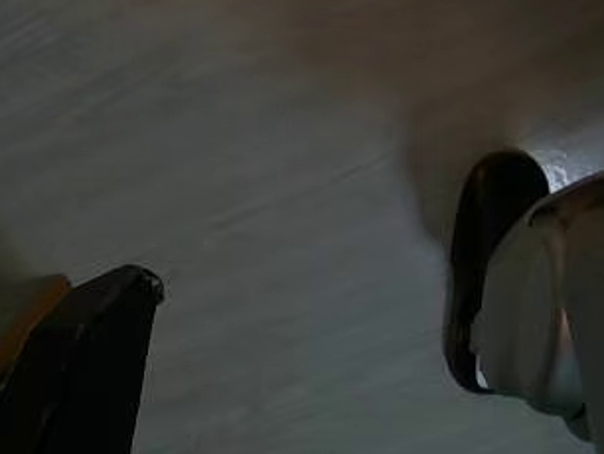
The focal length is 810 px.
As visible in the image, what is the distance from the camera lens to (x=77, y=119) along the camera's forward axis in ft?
2.102

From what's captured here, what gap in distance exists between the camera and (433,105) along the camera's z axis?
601 millimetres

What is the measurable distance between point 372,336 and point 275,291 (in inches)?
3.39

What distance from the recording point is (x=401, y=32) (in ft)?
1.937

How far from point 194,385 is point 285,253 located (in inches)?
5.49

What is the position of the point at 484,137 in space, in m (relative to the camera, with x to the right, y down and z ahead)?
(0.138, -0.068, 0.602)

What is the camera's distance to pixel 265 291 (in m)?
0.653

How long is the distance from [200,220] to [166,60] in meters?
0.127

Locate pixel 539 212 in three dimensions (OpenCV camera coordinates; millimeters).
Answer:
(99, -6, 331)

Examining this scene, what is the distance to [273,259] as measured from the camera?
0.647 meters

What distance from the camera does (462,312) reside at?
2.014 ft

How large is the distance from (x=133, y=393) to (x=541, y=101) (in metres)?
0.543

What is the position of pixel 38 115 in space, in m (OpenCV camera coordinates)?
(-0.208, -0.089, 0.645)

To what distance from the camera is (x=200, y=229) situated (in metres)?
0.650

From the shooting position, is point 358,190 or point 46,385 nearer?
point 46,385

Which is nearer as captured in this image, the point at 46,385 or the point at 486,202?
the point at 46,385

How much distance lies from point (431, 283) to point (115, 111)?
282mm

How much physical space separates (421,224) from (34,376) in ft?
1.827

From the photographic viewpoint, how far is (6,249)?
0.676 m

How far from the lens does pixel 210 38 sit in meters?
0.611

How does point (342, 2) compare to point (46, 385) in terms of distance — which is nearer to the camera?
point (46, 385)
